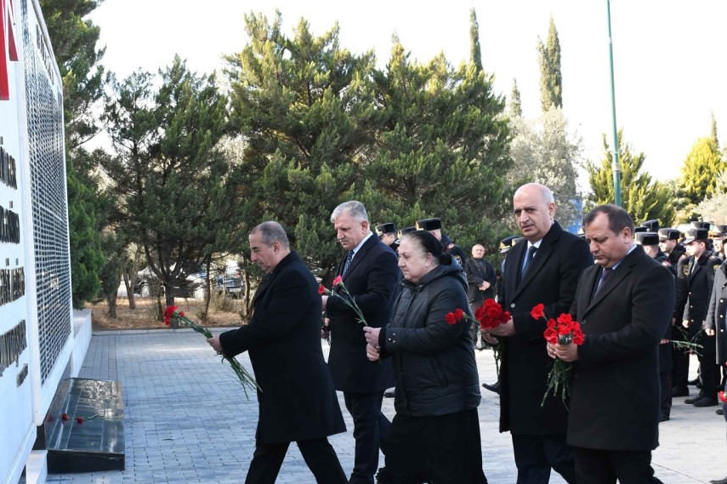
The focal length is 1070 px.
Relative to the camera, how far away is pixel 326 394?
255 inches

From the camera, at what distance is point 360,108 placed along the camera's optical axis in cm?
3323

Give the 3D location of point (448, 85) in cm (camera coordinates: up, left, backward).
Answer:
(514, -280, -3519)

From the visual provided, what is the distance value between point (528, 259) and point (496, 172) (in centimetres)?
2910

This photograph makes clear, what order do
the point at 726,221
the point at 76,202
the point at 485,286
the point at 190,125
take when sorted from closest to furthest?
the point at 485,286 < the point at 76,202 < the point at 190,125 < the point at 726,221

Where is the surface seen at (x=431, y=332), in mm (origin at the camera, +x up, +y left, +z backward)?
(-487, -368, -5743)

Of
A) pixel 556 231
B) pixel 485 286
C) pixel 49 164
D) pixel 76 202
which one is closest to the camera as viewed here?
pixel 556 231

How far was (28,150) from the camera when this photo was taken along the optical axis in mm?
7392

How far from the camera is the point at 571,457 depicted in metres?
5.78

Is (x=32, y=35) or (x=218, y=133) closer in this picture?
(x=32, y=35)

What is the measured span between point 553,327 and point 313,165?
28.0 m

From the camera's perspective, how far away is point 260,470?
6.55m

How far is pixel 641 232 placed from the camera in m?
13.5

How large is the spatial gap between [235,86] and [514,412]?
28.8 metres

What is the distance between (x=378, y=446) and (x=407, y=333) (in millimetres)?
2347

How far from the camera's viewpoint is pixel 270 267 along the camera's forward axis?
6.65 metres

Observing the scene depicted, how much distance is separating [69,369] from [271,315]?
746cm

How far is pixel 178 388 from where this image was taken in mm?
14987

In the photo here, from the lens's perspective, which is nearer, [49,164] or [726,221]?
[49,164]

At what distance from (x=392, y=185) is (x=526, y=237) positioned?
27600 mm

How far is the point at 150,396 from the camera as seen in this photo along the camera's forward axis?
1405cm

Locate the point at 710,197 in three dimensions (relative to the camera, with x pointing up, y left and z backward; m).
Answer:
(2.43, -19.10, -58.49)

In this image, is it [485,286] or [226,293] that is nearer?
[485,286]
